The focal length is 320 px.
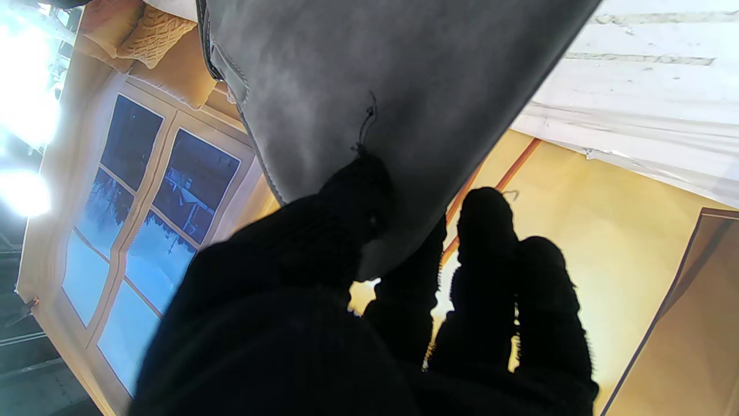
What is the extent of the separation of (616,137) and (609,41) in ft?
0.649

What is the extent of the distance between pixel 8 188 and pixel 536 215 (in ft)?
17.007

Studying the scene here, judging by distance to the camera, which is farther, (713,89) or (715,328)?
(715,328)

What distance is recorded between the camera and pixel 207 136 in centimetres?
73.8

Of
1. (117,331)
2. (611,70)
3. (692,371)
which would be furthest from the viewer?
(117,331)

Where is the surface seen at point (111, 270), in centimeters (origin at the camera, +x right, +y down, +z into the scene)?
(-68.3, 15.8, 83.0)

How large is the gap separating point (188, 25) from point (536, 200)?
3.187 feet

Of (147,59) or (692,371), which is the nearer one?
(692,371)

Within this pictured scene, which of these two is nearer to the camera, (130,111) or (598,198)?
(598,198)

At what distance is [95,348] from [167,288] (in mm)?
327

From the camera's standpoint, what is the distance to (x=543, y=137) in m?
0.486

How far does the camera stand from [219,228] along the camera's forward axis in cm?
69.3

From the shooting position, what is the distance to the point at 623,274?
447 mm

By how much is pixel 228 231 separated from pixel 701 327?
80.3cm

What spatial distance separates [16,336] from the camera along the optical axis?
216.9 cm

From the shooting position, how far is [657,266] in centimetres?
43.7

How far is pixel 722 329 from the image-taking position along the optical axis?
0.408 m

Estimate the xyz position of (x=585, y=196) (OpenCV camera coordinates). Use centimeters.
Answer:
(33.2, -2.2, 47.8)

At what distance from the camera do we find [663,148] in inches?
13.44

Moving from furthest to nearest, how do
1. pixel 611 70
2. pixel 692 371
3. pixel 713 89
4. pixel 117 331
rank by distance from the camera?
pixel 117 331
pixel 692 371
pixel 611 70
pixel 713 89

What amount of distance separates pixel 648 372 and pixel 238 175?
0.781 metres

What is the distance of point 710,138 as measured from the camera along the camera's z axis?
279 mm

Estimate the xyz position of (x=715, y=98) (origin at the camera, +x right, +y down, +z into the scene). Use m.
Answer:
(0.252, -0.082, 0.223)
